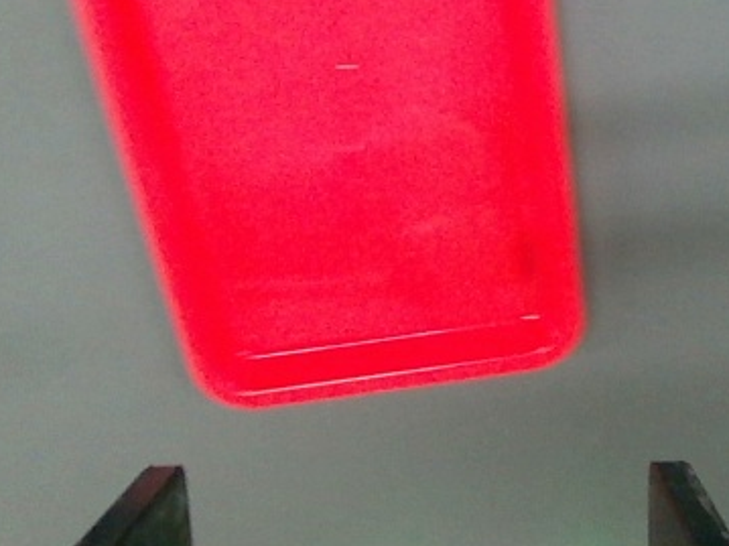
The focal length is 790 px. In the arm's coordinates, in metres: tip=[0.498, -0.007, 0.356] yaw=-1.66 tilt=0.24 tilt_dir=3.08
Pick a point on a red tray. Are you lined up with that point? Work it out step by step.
Red tray: at (323, 55)
Where the gripper would land: (450, 135)
Gap right in the image ≈ -0.075 m
Gap up in the image ≈ 0.053 m
Image right, in the arm's axes = (cos(yaw), sin(yaw)) = (cos(-1.66), sin(-1.66)) = (-0.089, -0.996)
Image up, in the arm's axes = (-sin(yaw), cos(yaw)) = (0.996, -0.089)
Move = gap right * image right + gap up * image up = -0.075 * (-0.089, -0.996) + 0.053 * (0.996, -0.089) = (0.059, 0.070) m
New position = tip + move = (0.498, -0.007) + (0.059, 0.070) = (0.557, 0.063) m
Length of the move = sqrt(0.059^2 + 0.070^2) = 0.092 m
Lined up (within 0.02 m)? 0.092 >= 0.02, so no
